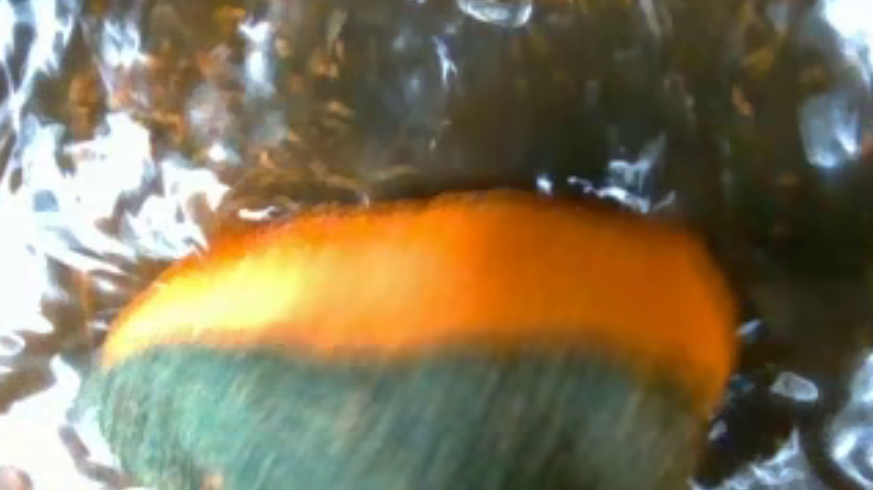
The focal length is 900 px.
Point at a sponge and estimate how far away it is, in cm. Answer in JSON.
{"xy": [400, 397], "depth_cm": 7.3}
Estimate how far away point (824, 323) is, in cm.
8.6
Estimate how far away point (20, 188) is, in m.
0.097
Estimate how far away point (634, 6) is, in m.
0.083
